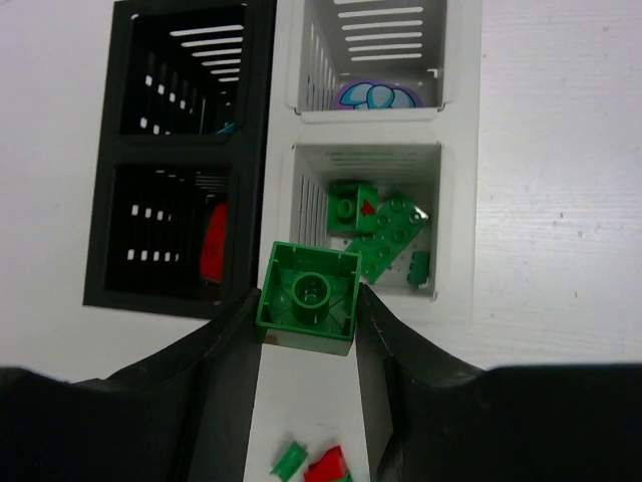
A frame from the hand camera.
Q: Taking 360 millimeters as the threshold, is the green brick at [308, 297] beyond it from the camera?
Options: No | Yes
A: No
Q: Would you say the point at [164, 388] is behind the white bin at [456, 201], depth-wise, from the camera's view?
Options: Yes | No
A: No
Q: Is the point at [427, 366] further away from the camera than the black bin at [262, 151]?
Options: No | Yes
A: No
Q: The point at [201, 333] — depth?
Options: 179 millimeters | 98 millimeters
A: 98 millimeters
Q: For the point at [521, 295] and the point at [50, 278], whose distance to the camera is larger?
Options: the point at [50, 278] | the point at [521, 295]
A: the point at [50, 278]
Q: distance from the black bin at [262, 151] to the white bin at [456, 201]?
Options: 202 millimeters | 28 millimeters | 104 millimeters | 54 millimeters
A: 104 millimeters
